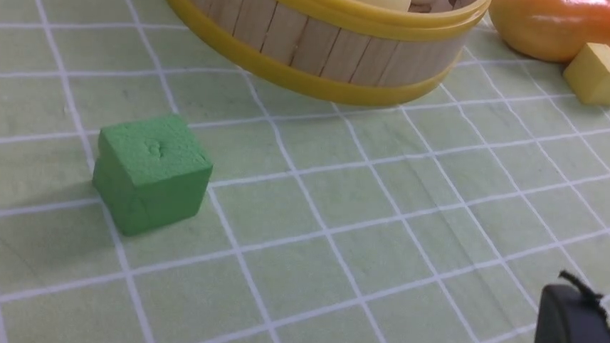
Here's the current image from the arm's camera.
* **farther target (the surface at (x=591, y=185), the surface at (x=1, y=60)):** The surface at (x=591, y=185)
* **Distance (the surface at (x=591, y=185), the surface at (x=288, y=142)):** 23.4 centimeters
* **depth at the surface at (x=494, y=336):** 32.1 centimeters
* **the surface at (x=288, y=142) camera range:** 37.4 centimeters
